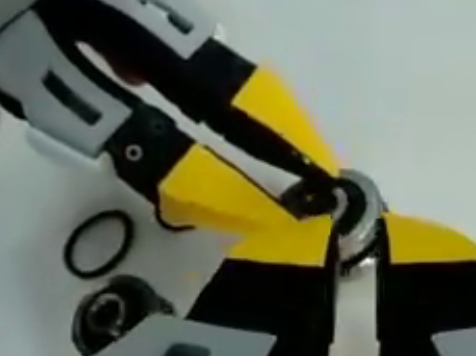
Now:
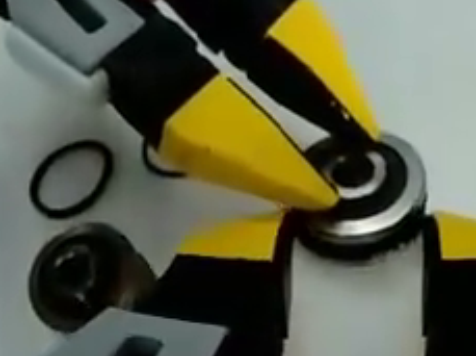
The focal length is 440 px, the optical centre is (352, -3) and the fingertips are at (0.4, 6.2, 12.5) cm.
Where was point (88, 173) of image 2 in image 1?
[112, 237]
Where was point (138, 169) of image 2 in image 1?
[154, 228]
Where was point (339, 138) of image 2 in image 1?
[308, 180]
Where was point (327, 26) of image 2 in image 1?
[284, 88]
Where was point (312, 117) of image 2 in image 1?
[284, 165]
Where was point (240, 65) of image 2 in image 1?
[218, 130]
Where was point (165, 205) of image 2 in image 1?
[181, 253]
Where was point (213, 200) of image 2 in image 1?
[220, 244]
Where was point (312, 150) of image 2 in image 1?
[287, 193]
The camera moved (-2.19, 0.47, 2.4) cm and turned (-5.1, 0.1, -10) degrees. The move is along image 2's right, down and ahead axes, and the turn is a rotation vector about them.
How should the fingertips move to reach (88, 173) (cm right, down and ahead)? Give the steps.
In image 1: (112, 237)
Lens distortion: too large to triangulate
Depth ≈ 15.4 cm
Right of the camera ≈ -11.4 cm
Down from the camera ≈ 7.6 cm
From the fingertips = (right, down, depth) - fingertips = (-11.4, 7.6, 15.4) - (0.4, 6.2, 12.5) = (-11.8, 1.4, 2.9) cm
Would the fingertips close on that exact spot? no
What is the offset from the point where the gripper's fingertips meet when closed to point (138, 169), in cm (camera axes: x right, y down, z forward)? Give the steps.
In image 1: (154, 228)
Lens distortion: too large to triangulate
Depth ≈ 15.6 cm
Right of the camera ≈ -8.8 cm
Down from the camera ≈ 7.1 cm
From the fingertips = (right, down, depth) - fingertips = (-8.8, 7.1, 15.6) - (0.4, 6.2, 12.5) = (-9.2, 0.9, 3.1) cm
Would the fingertips close on that exact spot? no
